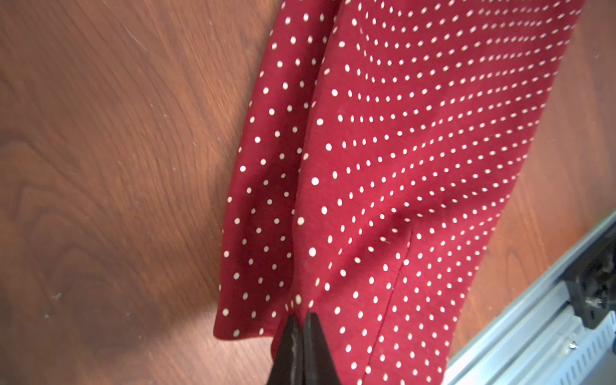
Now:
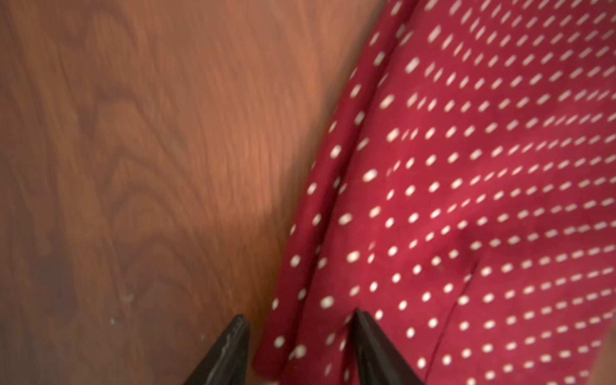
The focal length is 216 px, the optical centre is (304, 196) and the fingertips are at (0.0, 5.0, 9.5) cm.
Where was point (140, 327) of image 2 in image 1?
[71, 315]
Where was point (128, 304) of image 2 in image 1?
[58, 301]
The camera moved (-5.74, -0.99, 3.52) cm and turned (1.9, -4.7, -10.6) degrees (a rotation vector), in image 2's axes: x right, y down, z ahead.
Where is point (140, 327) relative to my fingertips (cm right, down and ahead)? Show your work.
Same point in image 1: (71, 315)
Lens distortion: small
Without the rotation = (71, 315) rotated by (-1.9, 4.7, 10.6) degrees = (87, 273)
Disparity in y = 273 - 327 = -54 px
Pixels from centre = 273 - 196 = 77 px
Depth = (focal length * move down - pixels from centre * move ahead) / disparity = (216 * (-0.99) - 77 * 3.52) / (-54) = (-213.84 - 271.04) / (-54) = -484.88 / (-54) = 9.0 cm
Right of the camera ~ -6.8 cm
Down from the camera ~ 5.1 cm
Offset = (right, down, depth) - fingertips = (-6.8, 5.1, 9.0) - (0.0, 5.0, 9.5) = (-6.8, 0.1, -0.5) cm
If I closed now, would that point be between the fingertips? no
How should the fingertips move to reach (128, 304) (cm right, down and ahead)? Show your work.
Same point in image 1: (58, 301)
Lens distortion: small
Without the rotation = (58, 301) rotated by (-1.9, 4.7, 10.6) degrees = (79, 258)
Disparity in x = 79 - 128 = -49 px
Pixels from centre = 79 - 304 = -225 px
Depth = (focal length * move right - pixels from centre * move ahead) / disparity = (216 * (-5.74) - (-225) * 3.52) / (-49) = (-1239.84 - (-792)) / (-49) = -447.84 / (-49) = 9.1 cm
Right of the camera ~ -7.4 cm
Down from the camera ~ 4.3 cm
Offset = (right, down, depth) - fingertips = (-7.4, 4.3, 9.1) - (0.0, 5.0, 9.5) = (-7.4, -0.7, -0.4) cm
If I closed now, would that point be between the fingertips? no
